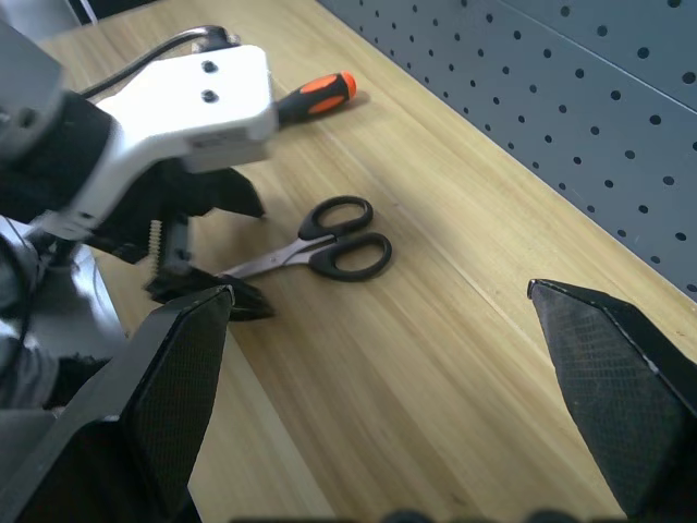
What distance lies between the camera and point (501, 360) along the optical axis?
0.804ft

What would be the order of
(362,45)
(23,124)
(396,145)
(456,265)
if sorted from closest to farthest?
1. (23,124)
2. (456,265)
3. (396,145)
4. (362,45)

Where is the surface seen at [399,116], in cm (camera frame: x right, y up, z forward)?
(4.6, 12.0, 35.4)

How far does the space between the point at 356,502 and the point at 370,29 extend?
384mm

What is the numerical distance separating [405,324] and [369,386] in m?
0.043

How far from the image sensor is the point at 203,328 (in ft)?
0.281

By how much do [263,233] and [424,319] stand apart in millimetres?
123

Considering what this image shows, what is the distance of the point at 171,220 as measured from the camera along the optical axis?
0.206 metres

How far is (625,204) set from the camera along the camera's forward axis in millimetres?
263

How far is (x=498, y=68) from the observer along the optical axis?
0.293 metres

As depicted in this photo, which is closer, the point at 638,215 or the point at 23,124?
the point at 23,124

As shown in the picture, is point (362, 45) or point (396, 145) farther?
point (362, 45)

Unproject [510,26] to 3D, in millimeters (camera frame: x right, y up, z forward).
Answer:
(105, 148, 268)

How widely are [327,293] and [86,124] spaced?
0.158m

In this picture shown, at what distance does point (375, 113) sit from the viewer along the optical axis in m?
0.357

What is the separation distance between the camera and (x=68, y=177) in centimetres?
16.3

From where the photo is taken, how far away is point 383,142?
33.9 cm
